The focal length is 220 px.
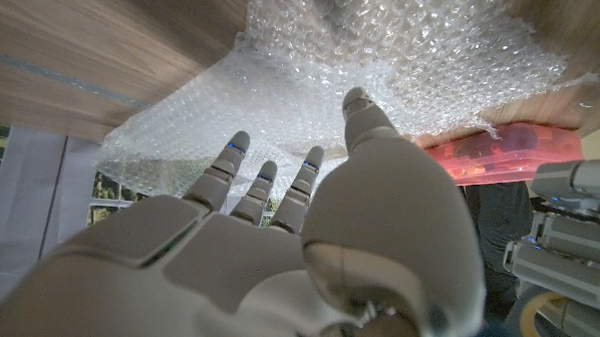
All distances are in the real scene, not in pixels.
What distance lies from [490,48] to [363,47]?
8.3cm

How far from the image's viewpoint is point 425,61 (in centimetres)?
15.7

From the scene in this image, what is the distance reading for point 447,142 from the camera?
0.356 metres

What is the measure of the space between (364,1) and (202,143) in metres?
0.224

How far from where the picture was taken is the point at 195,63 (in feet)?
0.591

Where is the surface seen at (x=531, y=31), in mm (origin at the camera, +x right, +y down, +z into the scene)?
(138, -75, 127)

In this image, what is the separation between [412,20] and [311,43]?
0.197 ft

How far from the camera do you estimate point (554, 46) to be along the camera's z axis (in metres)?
0.138

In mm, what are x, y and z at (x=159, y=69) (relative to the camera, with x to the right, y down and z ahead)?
(-114, -74, 191)

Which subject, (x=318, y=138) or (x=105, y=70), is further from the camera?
(x=318, y=138)

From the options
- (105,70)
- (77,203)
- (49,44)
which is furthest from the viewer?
(77,203)

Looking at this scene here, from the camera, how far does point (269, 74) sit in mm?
170

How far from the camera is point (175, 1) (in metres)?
0.125

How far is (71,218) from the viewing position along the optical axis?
1.303ft

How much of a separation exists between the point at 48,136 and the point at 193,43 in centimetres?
41.2

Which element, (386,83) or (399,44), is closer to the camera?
(399,44)

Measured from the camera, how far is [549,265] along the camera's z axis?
0.401 feet

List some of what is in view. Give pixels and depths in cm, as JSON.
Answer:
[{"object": "wrap", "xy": [408, 56], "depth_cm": 15.3}, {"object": "red box", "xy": [499, 150], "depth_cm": 27.3}]
